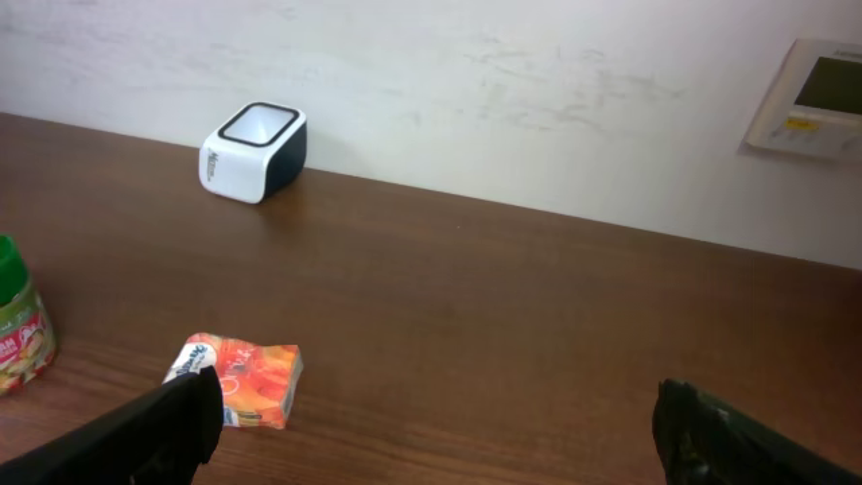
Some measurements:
The packet at (259, 369) is fixed in place; which horizontal direction should the green jar at (28, 344) be shifted to reach it?
[A] right
[B] left
Answer:
A
Would a 25 centimeters advance of the gripper push its fingertips past the spot where they're even with the packet at (259, 369)?
[A] No
[B] Yes
Answer:
B
